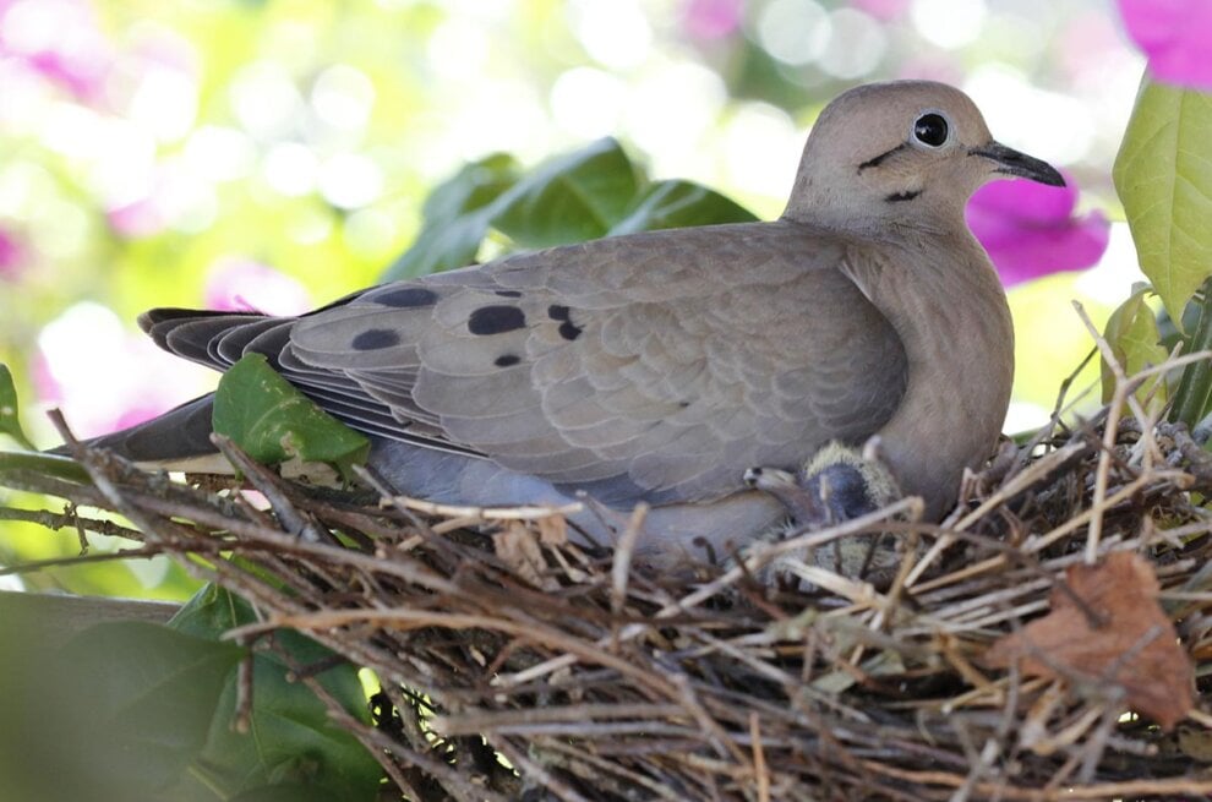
Input: Estimate the camera's range to the adult dove @ x=678, y=345. Report lengths in inches.
Output: 18.0 inches
